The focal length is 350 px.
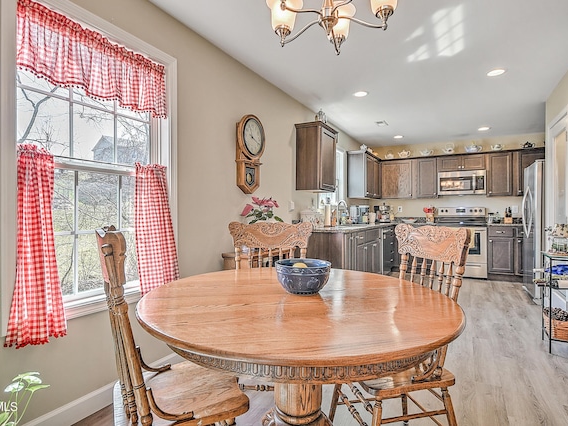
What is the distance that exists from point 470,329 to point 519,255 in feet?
10.3

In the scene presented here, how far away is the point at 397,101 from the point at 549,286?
2.58 meters

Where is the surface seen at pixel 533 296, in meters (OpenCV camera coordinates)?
(3.29, 1.10, 4.55)

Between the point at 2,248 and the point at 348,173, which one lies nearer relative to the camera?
the point at 2,248

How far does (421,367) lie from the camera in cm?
144

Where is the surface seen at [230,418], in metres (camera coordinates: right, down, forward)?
(-0.17, 0.66, 1.12)

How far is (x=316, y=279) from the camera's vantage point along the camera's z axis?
1.32 m

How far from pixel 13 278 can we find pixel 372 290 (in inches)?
64.3

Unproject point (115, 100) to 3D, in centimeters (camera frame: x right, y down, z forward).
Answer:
(-104, -69, 214)

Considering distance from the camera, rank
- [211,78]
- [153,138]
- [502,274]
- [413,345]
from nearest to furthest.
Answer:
1. [413,345]
2. [153,138]
3. [211,78]
4. [502,274]

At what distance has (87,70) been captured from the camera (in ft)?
6.41

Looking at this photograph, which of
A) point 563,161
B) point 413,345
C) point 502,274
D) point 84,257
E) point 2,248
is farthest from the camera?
point 502,274

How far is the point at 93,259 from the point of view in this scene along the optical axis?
2.10 meters

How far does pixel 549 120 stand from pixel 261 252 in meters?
4.06

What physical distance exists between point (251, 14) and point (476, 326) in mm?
3506

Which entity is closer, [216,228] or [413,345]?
[413,345]

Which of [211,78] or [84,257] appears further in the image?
[211,78]

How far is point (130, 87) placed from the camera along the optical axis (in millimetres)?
2211

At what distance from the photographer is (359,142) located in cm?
682

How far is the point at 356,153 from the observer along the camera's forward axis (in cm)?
602

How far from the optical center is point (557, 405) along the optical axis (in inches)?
80.5

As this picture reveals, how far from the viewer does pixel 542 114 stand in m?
4.84

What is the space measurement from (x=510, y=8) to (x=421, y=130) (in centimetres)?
362
